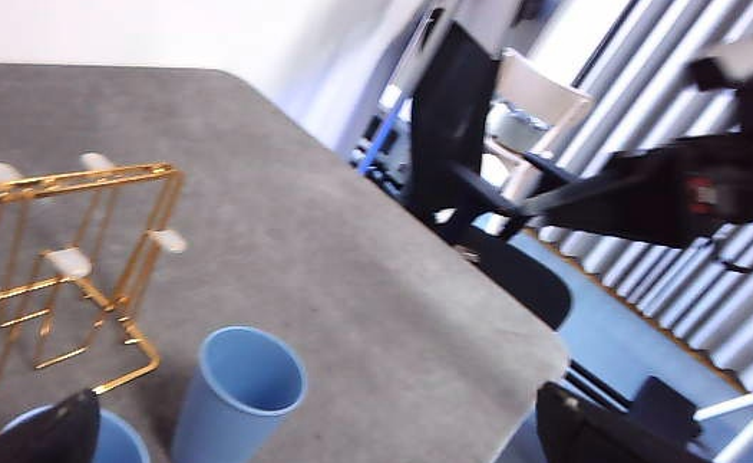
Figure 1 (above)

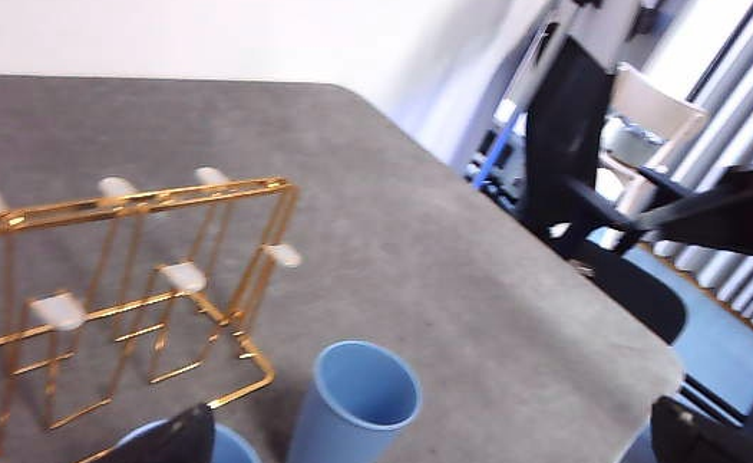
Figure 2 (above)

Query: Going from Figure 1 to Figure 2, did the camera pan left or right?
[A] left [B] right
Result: [A] left
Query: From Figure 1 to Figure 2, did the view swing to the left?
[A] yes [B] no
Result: [A] yes
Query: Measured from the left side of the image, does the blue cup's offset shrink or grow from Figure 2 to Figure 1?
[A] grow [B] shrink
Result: [B] shrink
